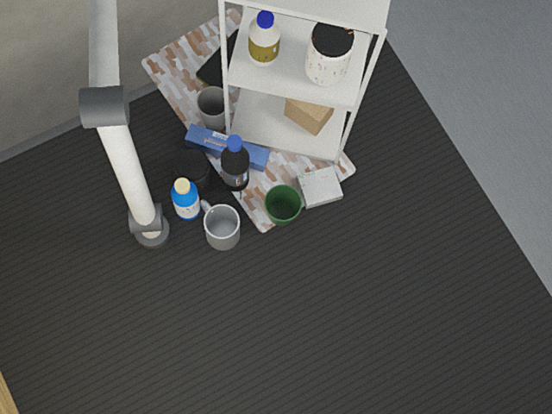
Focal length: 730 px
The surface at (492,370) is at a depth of one hundred fifty-two centimetres.
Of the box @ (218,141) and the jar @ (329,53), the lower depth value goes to the jar.
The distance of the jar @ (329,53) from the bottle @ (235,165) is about thirty-three centimetres.
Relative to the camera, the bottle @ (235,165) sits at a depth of one hundred forty-five centimetres.
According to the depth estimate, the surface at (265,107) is one hundred sixty-five centimetres from the camera.
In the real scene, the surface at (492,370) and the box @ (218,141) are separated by seventy-six centimetres, point to point.
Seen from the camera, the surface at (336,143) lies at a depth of one hundred sixty-three centimetres.
